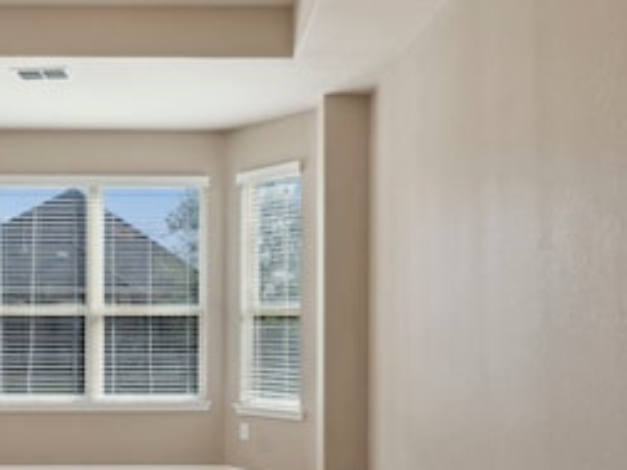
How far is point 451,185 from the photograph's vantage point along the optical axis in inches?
156

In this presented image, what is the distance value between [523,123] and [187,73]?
2413 mm

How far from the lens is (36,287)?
624cm

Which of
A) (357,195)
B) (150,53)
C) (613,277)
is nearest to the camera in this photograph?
(613,277)

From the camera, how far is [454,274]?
386cm

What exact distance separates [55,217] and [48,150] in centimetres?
52

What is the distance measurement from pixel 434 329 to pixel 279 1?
203cm

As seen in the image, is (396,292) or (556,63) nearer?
(556,63)

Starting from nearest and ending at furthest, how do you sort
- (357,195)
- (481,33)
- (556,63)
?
(556,63)
(481,33)
(357,195)

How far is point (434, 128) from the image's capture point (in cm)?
423

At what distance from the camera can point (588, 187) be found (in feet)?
8.81

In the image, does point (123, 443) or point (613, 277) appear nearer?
point (613, 277)

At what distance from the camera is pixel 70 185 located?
631 centimetres

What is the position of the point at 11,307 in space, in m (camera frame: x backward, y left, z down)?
(-6.17, 2.36, 0.55)

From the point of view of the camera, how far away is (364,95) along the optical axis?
221 inches

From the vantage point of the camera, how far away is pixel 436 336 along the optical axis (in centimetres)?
406

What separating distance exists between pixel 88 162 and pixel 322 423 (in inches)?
107

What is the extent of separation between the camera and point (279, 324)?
19.8 ft

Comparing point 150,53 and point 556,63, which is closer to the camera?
point 556,63

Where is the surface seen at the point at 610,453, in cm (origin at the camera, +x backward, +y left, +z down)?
(-245, -84, 64)

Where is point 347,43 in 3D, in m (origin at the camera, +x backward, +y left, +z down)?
(-4.62, -0.15, -0.99)

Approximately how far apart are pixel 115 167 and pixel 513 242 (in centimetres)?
389

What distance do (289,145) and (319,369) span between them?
5.33 feet
